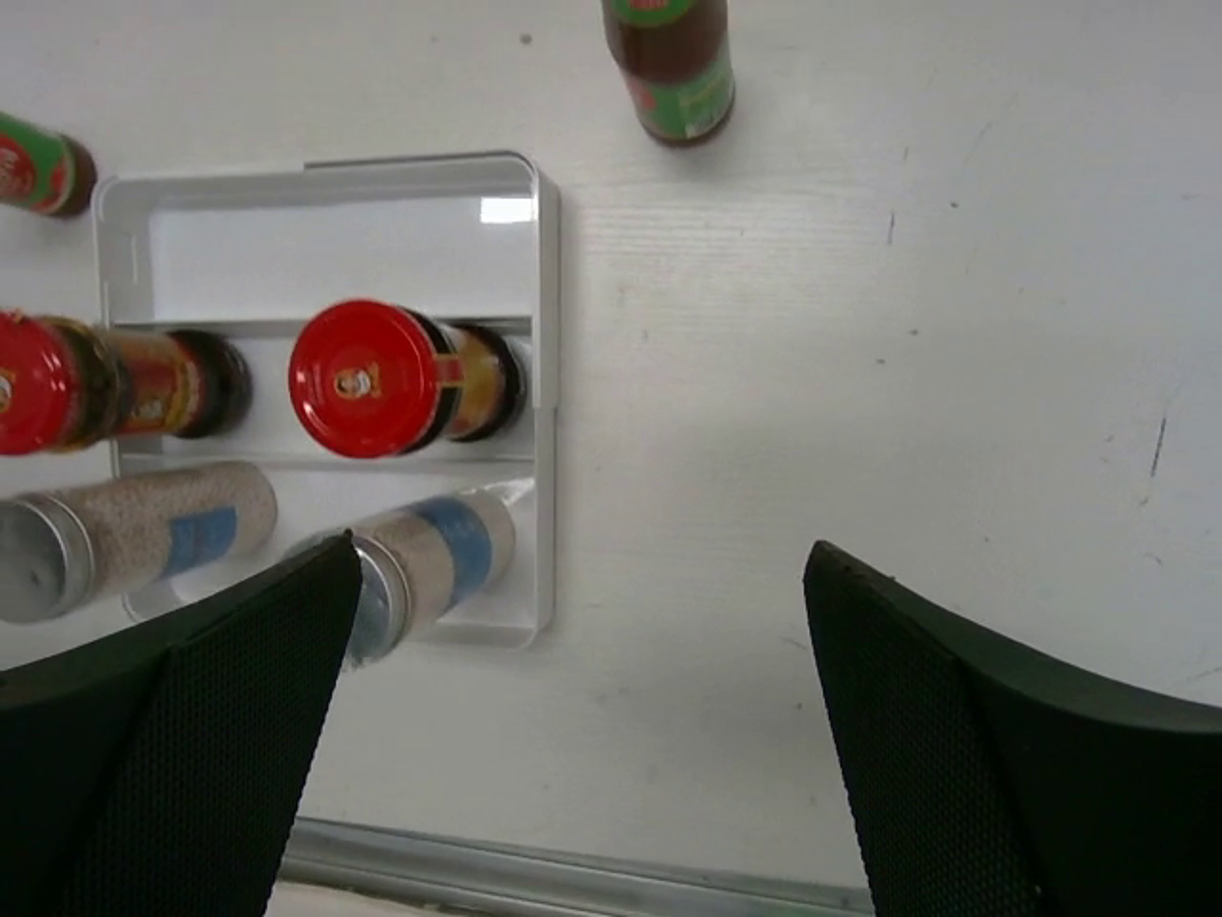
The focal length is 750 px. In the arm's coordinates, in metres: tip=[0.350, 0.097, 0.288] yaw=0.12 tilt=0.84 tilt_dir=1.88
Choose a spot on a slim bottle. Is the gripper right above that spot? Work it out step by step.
Slim bottle: pixel (669, 46)
Where the gripper would land: (703, 467)
Gap right in the picture ~ -0.005 m
Gap up in the picture ~ 0.176 m
Picture right, in the arm's axes = (cos(yaw), sin(yaw)) = (cos(0.12), sin(0.12)) = (0.993, 0.120)
Picture up, in the arm's axes = (-sin(yaw), cos(yaw)) = (-0.120, 0.993)
Move = gap right * picture right + gap up * picture up = -0.005 * (0.993, 0.120) + 0.176 * (-0.120, 0.993) = (-0.026, 0.174) m
Goal = tip + move = (0.350, 0.097) + (-0.026, 0.174) = (0.324, 0.271) m
Distance to move = sqrt((-0.026)**2 + 0.174**2) = 0.176 m
Lined up (within 0.02 m)? 0.176 >= 0.02, so no
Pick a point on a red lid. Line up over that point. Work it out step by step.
Red lid: pixel (367, 386)
Where the gripper would land: (703, 467)
Gap right in the picture ~ -0.124 m
Gap up in the picture ~ 0.040 m
Picture right, in the arm's axes = (cos(yaw), sin(yaw)) = (cos(0.12), sin(0.12)) = (0.993, 0.120)
Picture up, in the arm's axes = (-sin(yaw), cos(yaw)) = (-0.120, 0.993)
Move = gap right * picture right + gap up * picture up = -0.124 * (0.993, 0.120) + 0.040 * (-0.120, 0.993) = (-0.128, 0.025) m
Goal = tip + move = (0.350, 0.097) + (-0.128, 0.025) = (0.222, 0.122) m
Distance to move = sqrt((-0.128)**2 + 0.025**2) = 0.130 m
Lined up already (within 0.02 m)? 0.130 >= 0.02, so no
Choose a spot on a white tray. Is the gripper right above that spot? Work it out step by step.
White tray: pixel (235, 256)
Where the gripper would land: (703, 467)
Gap right in the picture ~ -0.287 m
Gap up in the picture ~ 0.126 m
Picture right, in the arm's axes = (cos(yaw), sin(yaw)) = (cos(0.12), sin(0.12)) = (0.993, 0.120)
Picture up, in the arm's axes = (-sin(yaw), cos(yaw)) = (-0.120, 0.993)
Move = gap right * picture right + gap up * picture up = -0.287 * (0.993, 0.120) + 0.126 * (-0.120, 0.993) = (-0.300, 0.091) m
Goal = tip + move = (0.350, 0.097) + (-0.300, 0.091) = (0.050, 0.188) m
Distance to move = sqrt((-0.300)**2 + 0.091**2) = 0.313 m
Lined up (within 0.02 m)? 0.313 >= 0.02, so no
